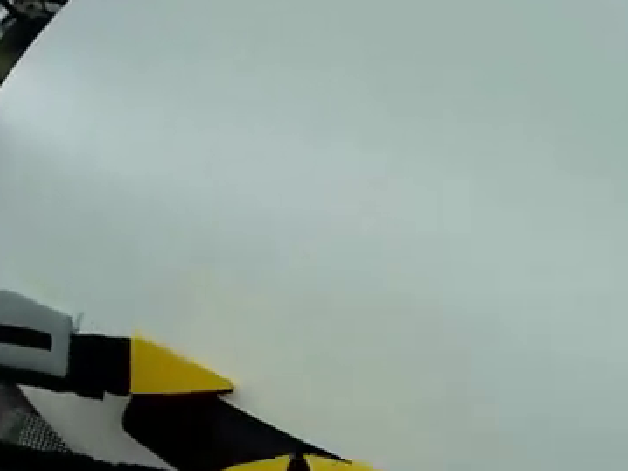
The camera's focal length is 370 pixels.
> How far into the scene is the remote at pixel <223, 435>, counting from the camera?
13.1 centimetres
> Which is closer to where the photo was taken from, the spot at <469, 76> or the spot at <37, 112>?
the spot at <469, 76>
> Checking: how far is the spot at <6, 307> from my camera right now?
9.4 centimetres
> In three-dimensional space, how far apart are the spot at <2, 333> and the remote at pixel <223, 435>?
9.6 centimetres
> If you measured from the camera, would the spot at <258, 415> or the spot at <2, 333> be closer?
the spot at <2, 333>
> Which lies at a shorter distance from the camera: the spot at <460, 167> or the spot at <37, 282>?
the spot at <460, 167>
